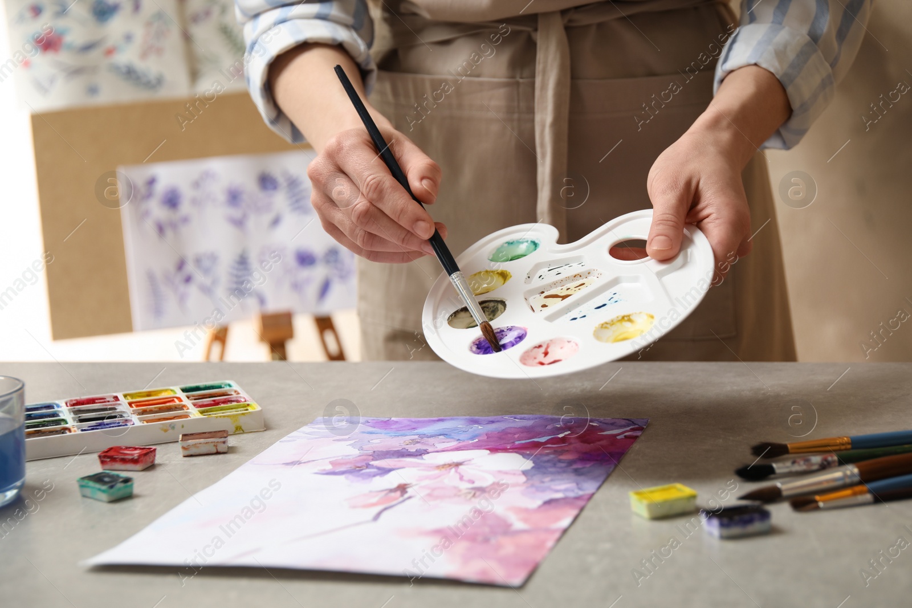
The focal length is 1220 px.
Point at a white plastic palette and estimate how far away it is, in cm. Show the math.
Location: (565, 300)
Opposite edges: (425, 325), (712, 270)
Size in pixels = sqrt((712 - 425)**2 + (325 - 270)**2) = 292 px
True size ~ 20.3 cm
Depth = focal length * true size / size in pixels = 1220 * 20.3 / 292 = 84.8 cm
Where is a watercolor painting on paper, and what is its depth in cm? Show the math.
Location: (396, 497)
Opposite edges: (90, 560), (633, 442)
Size in pixels = sqrt((633 - 90)**2 + (560 - 442)**2) = 556 px
True size ~ 34.0 cm
Depth = focal length * true size / size in pixels = 1220 * 34.0 / 556 = 74.6 cm
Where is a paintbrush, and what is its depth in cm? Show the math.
Location: (436, 235)
Opposite edges: (337, 65), (499, 350)
Size in pixels = sqrt((499 - 337)**2 + (350 - 65)**2) = 328 px
True size ~ 24.2 cm
Depth = focal length * true size / size in pixels = 1220 * 24.2 / 328 = 90.0 cm
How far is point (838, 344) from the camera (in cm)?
129.6
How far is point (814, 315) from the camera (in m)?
1.340
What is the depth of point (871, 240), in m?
1.217
